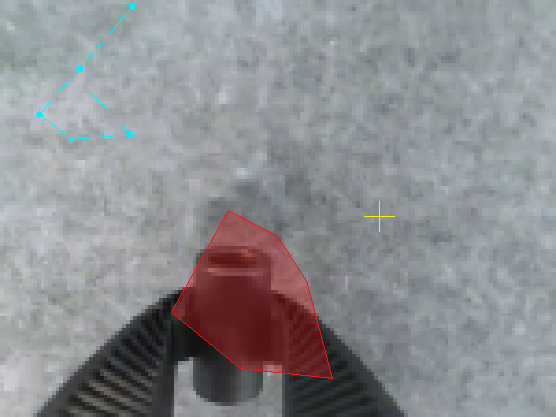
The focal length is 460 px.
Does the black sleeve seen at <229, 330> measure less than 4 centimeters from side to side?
Yep.
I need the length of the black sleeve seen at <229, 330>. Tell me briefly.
around 4.0 centimeters
